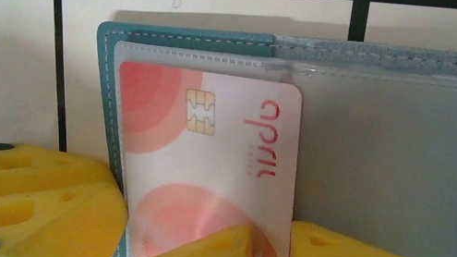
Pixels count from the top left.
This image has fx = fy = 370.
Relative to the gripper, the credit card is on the left.
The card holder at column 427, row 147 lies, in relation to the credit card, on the right side of it in the image.
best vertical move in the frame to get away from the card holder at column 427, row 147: down
